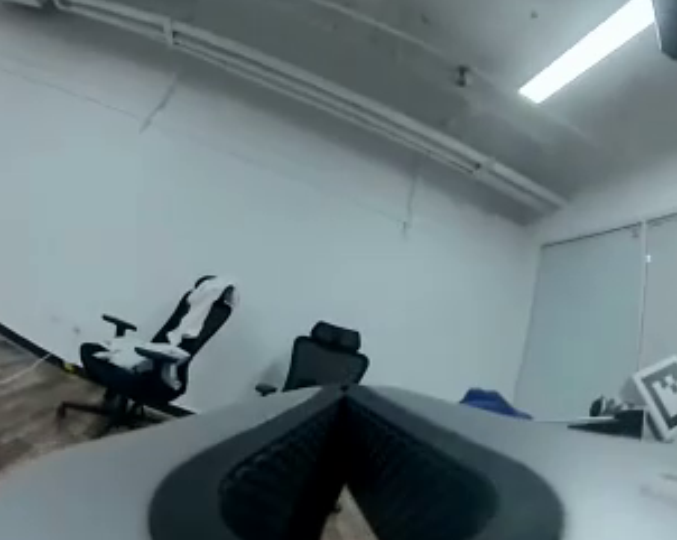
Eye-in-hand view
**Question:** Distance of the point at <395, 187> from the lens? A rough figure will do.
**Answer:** 306 cm.

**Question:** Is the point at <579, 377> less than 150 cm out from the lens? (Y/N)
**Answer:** N.

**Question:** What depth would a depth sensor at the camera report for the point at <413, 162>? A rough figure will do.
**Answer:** 314 cm.

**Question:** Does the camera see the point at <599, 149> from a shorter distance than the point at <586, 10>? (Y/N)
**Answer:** N.

